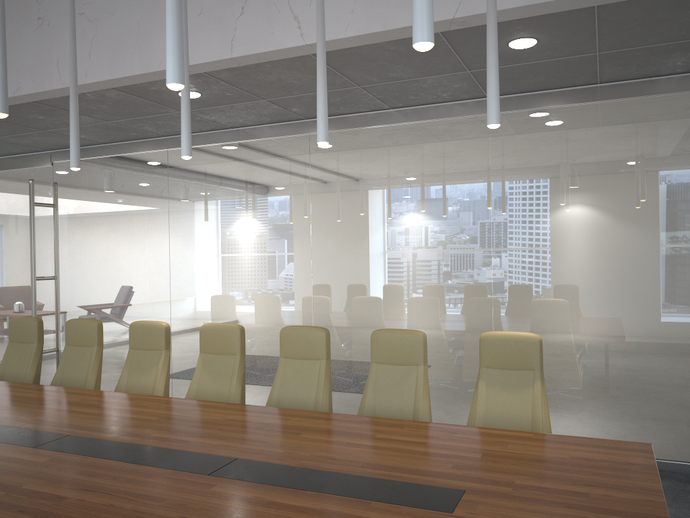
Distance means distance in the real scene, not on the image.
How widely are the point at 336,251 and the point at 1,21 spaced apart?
14.0ft

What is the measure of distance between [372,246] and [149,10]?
309 centimetres

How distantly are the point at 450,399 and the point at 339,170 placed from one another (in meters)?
2.70

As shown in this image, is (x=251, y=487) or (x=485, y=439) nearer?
(x=251, y=487)

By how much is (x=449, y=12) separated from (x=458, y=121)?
2.22 metres

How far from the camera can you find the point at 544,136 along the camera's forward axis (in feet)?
18.8

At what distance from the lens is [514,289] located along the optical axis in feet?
19.2

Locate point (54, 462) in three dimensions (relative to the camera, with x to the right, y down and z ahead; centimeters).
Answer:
(-154, 108, 317)

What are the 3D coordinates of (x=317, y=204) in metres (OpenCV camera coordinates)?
(-0.31, -0.61, 6.69)

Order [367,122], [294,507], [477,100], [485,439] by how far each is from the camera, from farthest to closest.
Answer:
1. [367,122]
2. [477,100]
3. [485,439]
4. [294,507]

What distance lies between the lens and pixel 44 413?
4213 mm

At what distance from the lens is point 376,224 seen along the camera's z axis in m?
6.41

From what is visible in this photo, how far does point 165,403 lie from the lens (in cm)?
443

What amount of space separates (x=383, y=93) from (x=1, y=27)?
3.57m

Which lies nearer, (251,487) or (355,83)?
(251,487)

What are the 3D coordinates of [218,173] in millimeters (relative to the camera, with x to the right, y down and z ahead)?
(-1525, -1029, 7214)

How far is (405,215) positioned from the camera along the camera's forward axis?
6.28m

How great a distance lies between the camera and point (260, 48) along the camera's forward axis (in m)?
4.46

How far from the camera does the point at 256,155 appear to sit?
7.00 meters

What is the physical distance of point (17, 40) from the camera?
18.0 ft

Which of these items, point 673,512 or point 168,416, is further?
point 673,512

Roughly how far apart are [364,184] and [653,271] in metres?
2.93

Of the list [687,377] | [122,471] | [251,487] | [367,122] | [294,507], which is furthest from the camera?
[367,122]
